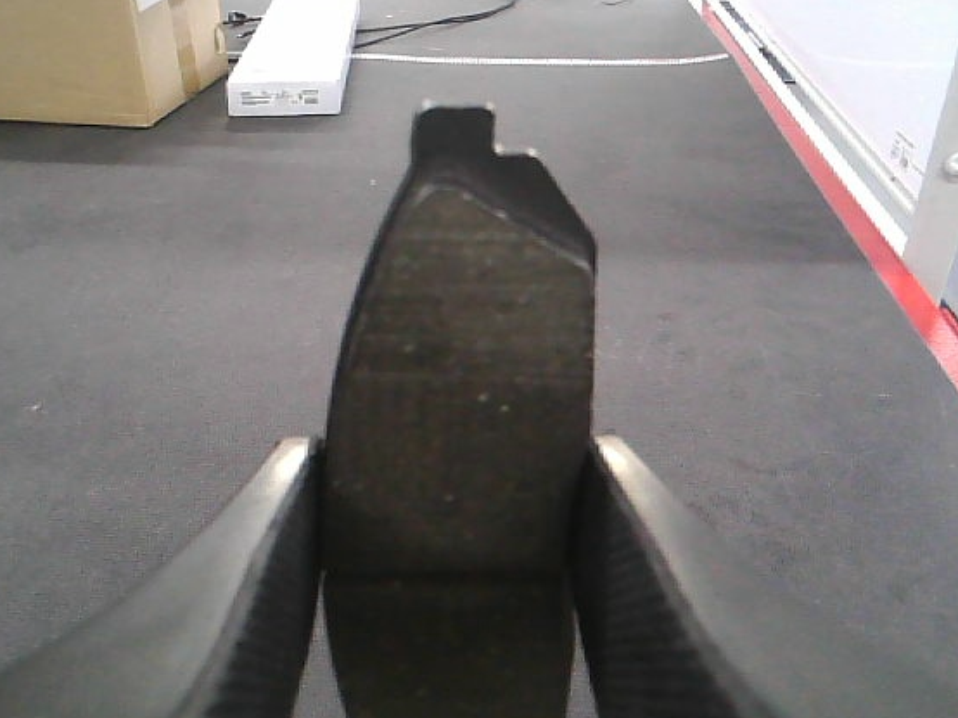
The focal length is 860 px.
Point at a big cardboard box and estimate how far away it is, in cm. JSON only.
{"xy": [31, 12], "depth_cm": 97.5}
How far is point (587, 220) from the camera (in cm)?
80.1
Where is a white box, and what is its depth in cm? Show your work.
Position in the image: (294, 64)
Opposite edges: (242, 51), (350, 51)
Size in pixels = 350 − 242 = 108 px
Physical size ≈ 14.4 cm
Depth = focal length × physical size ÷ size in pixels = 860 × 14.4 ÷ 108 = 114.7 cm
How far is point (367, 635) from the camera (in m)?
0.132
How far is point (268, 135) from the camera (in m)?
1.012
